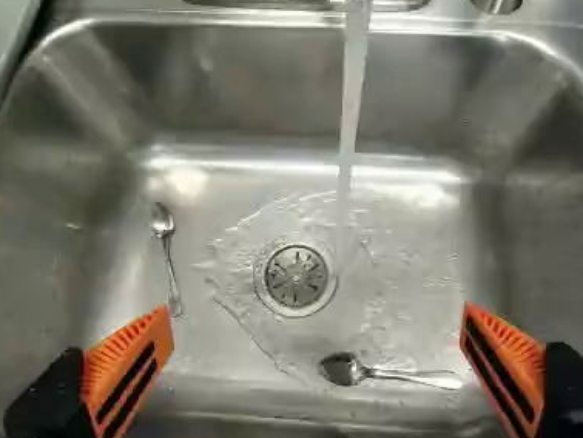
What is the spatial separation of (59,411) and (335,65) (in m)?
0.347

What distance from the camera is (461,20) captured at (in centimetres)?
32.2

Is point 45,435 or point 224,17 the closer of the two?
point 45,435

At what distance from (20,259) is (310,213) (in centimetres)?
30.8

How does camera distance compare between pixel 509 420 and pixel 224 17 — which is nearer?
pixel 509 420

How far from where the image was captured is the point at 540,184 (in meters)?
0.325

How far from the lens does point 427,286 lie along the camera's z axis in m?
0.439

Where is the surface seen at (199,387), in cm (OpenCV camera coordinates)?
(-10.9, 20.3, 43.4)

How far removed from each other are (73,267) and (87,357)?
1.066 feet

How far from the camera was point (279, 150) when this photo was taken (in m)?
0.484

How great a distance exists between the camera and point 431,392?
0.402m

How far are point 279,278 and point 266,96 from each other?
8.74 inches

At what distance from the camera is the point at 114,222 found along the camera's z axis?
48.2 cm

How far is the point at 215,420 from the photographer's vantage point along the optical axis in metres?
0.406

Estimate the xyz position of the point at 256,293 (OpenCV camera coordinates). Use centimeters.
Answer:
(-4.4, 9.7, 46.7)

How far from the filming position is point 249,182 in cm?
49.7

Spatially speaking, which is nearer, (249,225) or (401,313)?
(401,313)

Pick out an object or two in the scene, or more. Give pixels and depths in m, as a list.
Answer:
- drain (296, 278): 0.468 m
